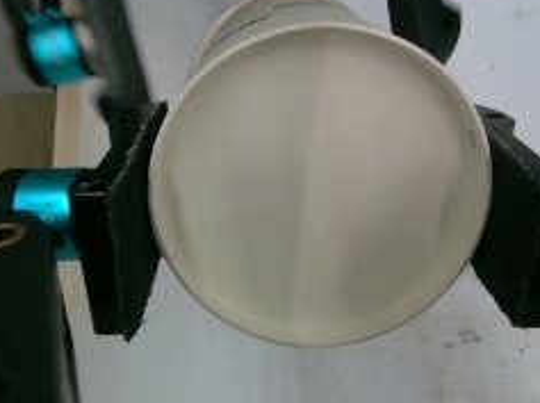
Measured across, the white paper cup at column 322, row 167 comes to 6 centimeters.
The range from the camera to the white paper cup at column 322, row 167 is 8 centimeters.
